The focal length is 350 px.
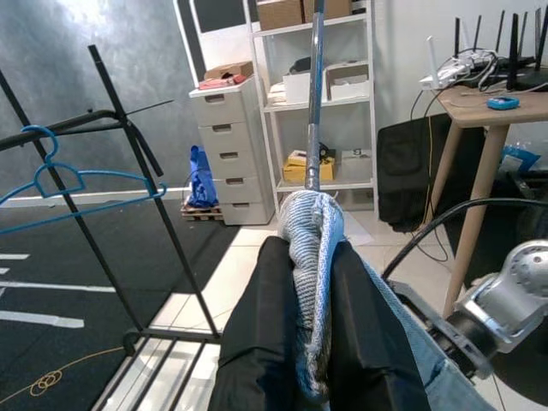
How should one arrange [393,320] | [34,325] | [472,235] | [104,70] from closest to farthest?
1. [393,320]
2. [104,70]
3. [472,235]
4. [34,325]

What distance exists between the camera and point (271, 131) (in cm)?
175.4

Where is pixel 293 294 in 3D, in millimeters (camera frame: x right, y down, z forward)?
(3, 19, 73)

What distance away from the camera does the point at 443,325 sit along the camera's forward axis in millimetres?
350

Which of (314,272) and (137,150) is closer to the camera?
(314,272)

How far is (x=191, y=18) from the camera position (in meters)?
1.677

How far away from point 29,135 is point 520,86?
1.251 meters

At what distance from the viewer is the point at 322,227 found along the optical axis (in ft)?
0.290

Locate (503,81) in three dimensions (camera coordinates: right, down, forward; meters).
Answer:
(0.704, -0.377, 1.070)

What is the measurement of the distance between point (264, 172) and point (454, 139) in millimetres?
869

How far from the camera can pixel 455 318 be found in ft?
1.194

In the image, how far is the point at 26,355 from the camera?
4.012 ft

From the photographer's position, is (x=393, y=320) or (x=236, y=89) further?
(x=236, y=89)

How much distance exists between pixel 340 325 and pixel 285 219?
0.116 ft

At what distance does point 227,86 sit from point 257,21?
14.57 inches

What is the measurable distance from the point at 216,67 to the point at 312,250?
1.871m

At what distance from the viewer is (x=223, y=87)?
1.485 meters

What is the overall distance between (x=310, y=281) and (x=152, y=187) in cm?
91.1

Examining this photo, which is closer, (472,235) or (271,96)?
(472,235)

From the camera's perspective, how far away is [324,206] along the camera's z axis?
0.094 metres

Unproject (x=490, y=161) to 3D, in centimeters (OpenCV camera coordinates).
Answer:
(57.1, -11.2, 92.0)

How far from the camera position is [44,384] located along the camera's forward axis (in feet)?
3.655

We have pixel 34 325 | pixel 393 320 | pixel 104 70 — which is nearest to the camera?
pixel 393 320
